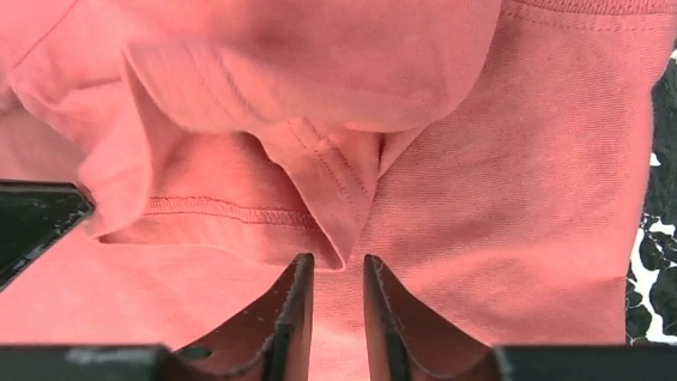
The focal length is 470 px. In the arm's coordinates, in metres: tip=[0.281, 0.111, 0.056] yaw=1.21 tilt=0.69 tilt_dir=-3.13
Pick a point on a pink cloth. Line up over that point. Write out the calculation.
Pink cloth: at (413, 90)
Where the gripper would land: (357, 243)
Offset right in the image: about 0.019 m
Offset up in the image: about 0.054 m
Image right, in the arm's axes = (cos(yaw), sin(yaw)) = (cos(1.21), sin(1.21)) = (0.353, 0.936)
Image up, in the arm's axes = (-sin(yaw), cos(yaw)) = (-0.936, 0.353)
Move = offset right * image right + offset up * image up = 0.019 * (0.353, 0.936) + 0.054 * (-0.936, 0.353) = (-0.044, 0.037) m
Target = tip + move = (0.281, 0.111) + (-0.044, 0.037) = (0.237, 0.148) m
Distance to move = sqrt((-0.044)^2 + 0.037^2) = 0.057 m
Lined up before the move (within 0.02 m)? 0.057 >= 0.02, so no
